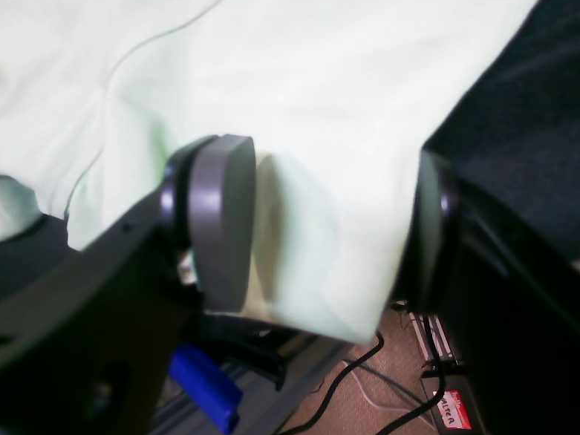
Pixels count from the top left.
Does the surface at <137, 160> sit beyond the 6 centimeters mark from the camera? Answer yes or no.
yes
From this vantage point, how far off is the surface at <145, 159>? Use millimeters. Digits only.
137
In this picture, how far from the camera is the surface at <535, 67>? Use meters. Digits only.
0.089
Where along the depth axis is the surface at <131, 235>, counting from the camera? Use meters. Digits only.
0.080
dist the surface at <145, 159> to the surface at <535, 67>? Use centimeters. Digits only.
11.6
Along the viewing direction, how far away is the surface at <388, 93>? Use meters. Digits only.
0.105
